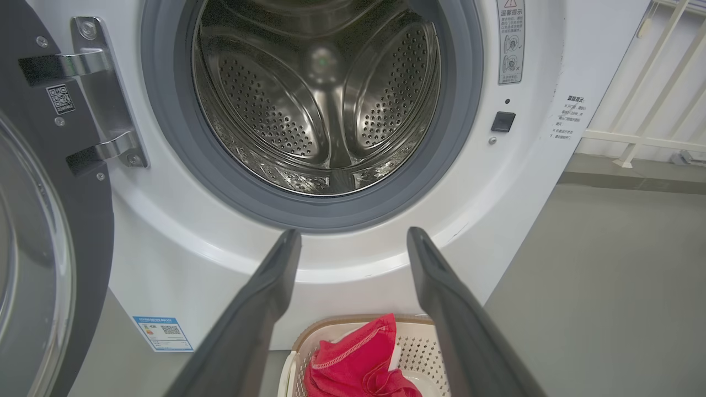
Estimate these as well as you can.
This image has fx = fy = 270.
Between pixel [174, 111] and pixel [616, 215], the one lying at greater depth is pixel [616, 215].
Between pixel [504, 220] and pixel [525, 86], the one lying at greater depth is pixel [504, 220].
Between pixel [480, 202] and pixel [542, 102], the one lying at greater depth is pixel [480, 202].
In camera coordinates, pixel [534, 51] has a depth of 26.3 cm.
